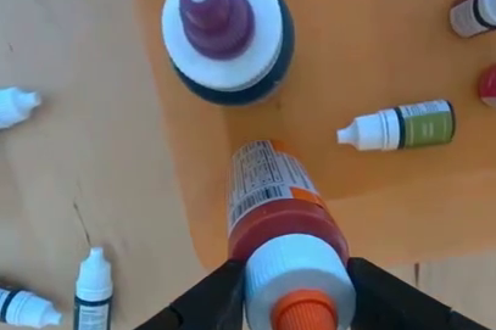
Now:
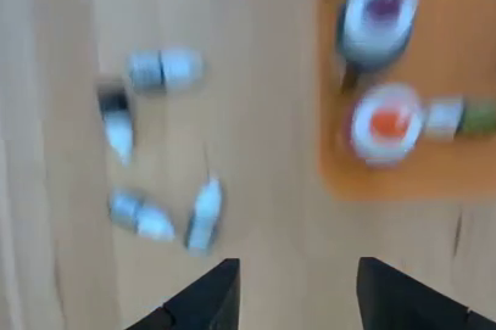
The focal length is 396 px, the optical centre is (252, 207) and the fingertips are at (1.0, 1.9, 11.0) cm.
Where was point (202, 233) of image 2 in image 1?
[92, 321]
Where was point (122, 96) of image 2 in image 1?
out of view
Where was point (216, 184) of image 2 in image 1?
[100, 252]
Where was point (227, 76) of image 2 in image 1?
[75, 100]
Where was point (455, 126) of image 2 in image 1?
[395, 137]
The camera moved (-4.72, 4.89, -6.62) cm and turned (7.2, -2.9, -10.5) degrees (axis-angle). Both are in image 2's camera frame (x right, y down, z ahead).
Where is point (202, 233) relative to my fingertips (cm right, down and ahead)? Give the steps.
Same point in image 1: (92, 321)
Lens distortion: small
Corrected for the turn = (92, 321) rotated by (-7.2, 2.9, 10.5) degrees = (86, 343)
Disparity in x = 86 − 202 = -116 px
Pixels from centre = 86 − 252 = -166 px
Depth = (focal length × move right − pixels from centre × move ahead) ÷ disparity = (396 × (-4.72) − (-166) × (-6.62)) ÷ (-116) = (-1869.12 − 1098.92) ÷ (-116) = -2968.04 ÷ (-116) = 25.6 cm
Right of the camera = (x − centre x) × depth ÷ focal length = (202 − 252) × 25.6 ÷ 396 = -3.2 cm
Down from the camera = (y − centre y) × depth ÷ focal length = (233 − 207) × 25.6 ÷ 396 = 1.7 cm
From the fingertips = (right, down, depth) − fingertips = (-3.2, 1.7, 25.6) − (1.0, 1.9, 11.0) = (-4.2, -0.2, 14.6) cm
Would the fingertips close on that exact spot? no
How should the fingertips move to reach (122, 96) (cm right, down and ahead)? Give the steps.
Same point in image 1: out of view, so can't triangulate
Estimated depth ≈ 26.4 cm
Right of the camera = (x − centre x) × depth ÷ focal length = (122 − 252) × 26.4 ÷ 396 = -8.7 cm
Down from the camera = (y − centre y) × depth ÷ focal length = (96 − 207) × 26.4 ÷ 396 = -7.4 cm
From the fingertips = (right, down, depth) − fingertips = (-8.7, -7.4, 26.4) − (1.0, 1.9, 11.0) = (-9.7, -9.3, 15.4) cm
Would the fingertips close on that exact spot? no
